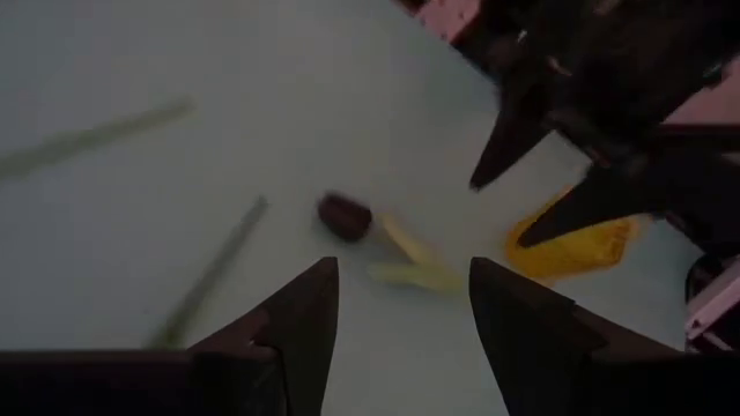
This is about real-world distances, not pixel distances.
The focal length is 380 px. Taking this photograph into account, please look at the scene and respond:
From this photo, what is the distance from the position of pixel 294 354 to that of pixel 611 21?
185mm

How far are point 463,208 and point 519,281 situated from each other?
285mm

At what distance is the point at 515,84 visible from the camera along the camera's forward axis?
0.253 meters

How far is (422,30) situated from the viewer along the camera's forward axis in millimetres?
444

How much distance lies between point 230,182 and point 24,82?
0.539 ft

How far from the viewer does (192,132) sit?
306 millimetres

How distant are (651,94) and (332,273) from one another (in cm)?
19.5

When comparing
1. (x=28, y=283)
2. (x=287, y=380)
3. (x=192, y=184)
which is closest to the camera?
(x=287, y=380)

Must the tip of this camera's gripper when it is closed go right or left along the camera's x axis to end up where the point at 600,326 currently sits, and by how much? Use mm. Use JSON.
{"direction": "right", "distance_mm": 30}

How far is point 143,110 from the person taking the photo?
0.300 meters

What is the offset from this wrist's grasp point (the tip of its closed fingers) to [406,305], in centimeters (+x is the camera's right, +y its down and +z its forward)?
(1.8, 5.9, 19.9)

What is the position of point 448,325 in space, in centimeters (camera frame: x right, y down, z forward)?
(6.4, 9.6, 31.5)

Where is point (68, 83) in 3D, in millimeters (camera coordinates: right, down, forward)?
(-236, -99, 288)

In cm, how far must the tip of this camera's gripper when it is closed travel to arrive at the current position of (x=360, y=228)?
18.7

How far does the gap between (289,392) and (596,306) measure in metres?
0.399

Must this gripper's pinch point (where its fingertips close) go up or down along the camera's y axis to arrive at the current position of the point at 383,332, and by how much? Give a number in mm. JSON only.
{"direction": "down", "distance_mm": 76}

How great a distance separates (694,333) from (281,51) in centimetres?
53.3

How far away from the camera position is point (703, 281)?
42.5cm

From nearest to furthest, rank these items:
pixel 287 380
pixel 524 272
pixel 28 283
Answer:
pixel 287 380, pixel 28 283, pixel 524 272

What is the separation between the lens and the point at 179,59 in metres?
0.329

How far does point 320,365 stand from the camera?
0.280 ft

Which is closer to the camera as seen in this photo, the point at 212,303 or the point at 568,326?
the point at 568,326

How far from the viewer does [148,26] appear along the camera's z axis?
33.2 cm

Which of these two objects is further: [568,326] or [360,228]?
[360,228]

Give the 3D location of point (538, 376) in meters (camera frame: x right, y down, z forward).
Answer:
(0.031, 0.031, 0.070)

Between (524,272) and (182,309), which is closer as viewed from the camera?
(182,309)

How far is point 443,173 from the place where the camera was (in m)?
0.374
